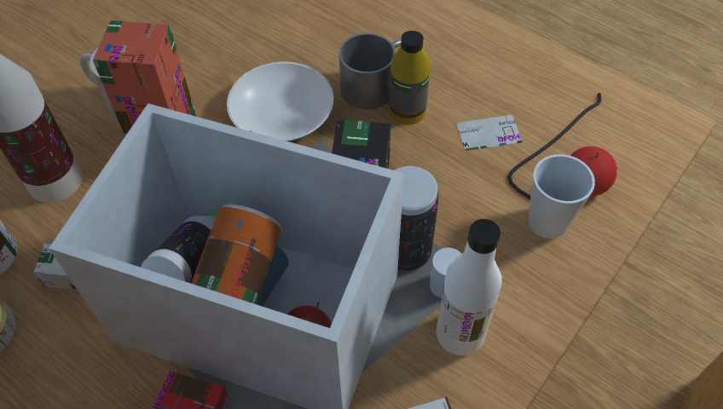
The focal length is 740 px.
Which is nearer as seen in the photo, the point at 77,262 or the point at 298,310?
the point at 77,262

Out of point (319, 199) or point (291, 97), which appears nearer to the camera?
point (319, 199)

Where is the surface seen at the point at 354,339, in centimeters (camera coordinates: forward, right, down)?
(75.7, -0.7, 13.8)

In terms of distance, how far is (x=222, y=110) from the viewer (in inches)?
43.93

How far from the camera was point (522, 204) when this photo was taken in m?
1.01

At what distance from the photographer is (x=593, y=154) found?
3.221 ft

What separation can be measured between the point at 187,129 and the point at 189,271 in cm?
15.7

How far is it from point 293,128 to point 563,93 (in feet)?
1.35

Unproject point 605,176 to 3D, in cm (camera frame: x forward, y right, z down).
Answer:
(97.5, 32.1, -3.6)

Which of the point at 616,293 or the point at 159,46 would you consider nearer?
the point at 159,46

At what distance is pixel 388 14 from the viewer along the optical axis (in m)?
1.23

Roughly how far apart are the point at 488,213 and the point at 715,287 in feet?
3.17

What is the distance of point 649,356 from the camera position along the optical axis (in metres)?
1.61

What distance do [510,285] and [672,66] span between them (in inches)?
56.54

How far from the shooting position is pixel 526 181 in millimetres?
1036

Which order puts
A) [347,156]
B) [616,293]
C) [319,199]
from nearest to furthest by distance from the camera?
[319,199] → [347,156] → [616,293]

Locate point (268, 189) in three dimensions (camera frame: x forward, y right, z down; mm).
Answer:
(869, -110, -18)

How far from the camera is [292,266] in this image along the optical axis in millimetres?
959

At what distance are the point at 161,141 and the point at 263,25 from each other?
0.43 m

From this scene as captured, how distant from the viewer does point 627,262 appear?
1.74 m

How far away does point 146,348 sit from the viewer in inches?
34.76

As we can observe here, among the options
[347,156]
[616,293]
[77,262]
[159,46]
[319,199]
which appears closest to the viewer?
[77,262]

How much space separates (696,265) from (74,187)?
139.1cm
